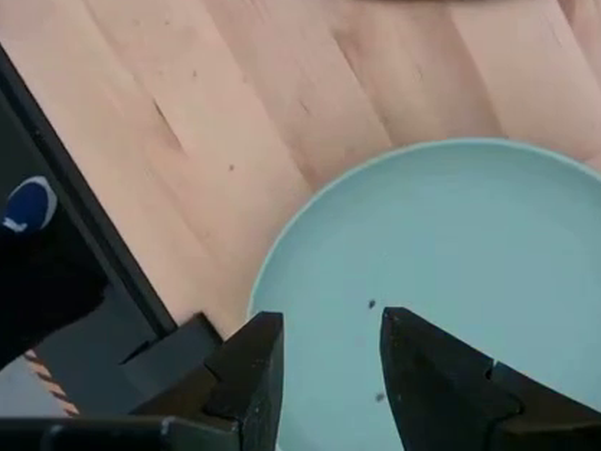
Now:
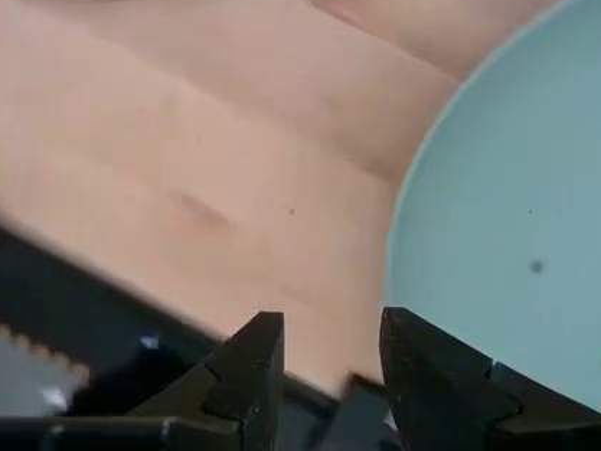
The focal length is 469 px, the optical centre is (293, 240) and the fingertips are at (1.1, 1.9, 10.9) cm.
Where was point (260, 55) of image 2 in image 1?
[277, 43]
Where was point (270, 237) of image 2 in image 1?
[205, 178]
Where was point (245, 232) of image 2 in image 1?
[189, 163]
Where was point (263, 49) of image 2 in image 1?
[281, 41]
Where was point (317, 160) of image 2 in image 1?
[271, 141]
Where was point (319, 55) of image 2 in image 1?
[315, 71]
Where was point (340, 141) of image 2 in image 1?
[293, 140]
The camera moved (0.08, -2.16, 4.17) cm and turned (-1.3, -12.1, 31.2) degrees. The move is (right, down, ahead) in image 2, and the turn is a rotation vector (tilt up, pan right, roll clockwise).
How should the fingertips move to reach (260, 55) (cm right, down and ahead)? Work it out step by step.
In image 1: (277, 43)
Lens distortion: small, but the point shifts too little to triangulate reliably
Depth by eye ≈ 17.6 cm
Right of the camera = (x - centre x) * depth / focal length = (260 - 293) * 17.6 / 469 = -1.2 cm
Down from the camera = (y - centre y) * depth / focal length = (55 - 240) * 17.6 / 469 = -6.9 cm
Offset = (right, down, depth) - fingertips = (-1.2, -6.9, 17.6) - (1.1, 1.9, 10.9) = (-2.3, -8.8, 6.7) cm
Between the fingers? no
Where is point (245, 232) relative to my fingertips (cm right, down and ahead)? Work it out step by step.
In image 1: (189, 163)
Lens distortion: small
Without the rotation = (189, 163) rotated by (1.3, 12.1, -31.2) degrees = (258, 192)
Parallax in y = 192 - 232 = -40 px
Pixels from centre = 192 - 240 = -48 px
Depth = (focal length * move down - pixels from centre * move ahead) / parallax = (469 * (-2.16) - (-48) * 4.17) / (-40) = (-1013.04 - (-200.16)) / (-40) = -812.88 / (-40) = 20.3 cm
Right of the camera = (x - centre x) * depth / focal length = (245 - 293) * 20.3 / 469 = -2.1 cm
Down from the camera = (y - centre y) * depth / focal length = (232 - 240) * 20.3 / 469 = -0.3 cm
Offset = (right, down, depth) - fingertips = (-2.1, -0.3, 20.3) - (1.1, 1.9, 10.9) = (-3.2, -2.2, 9.4) cm
Between the fingers? no
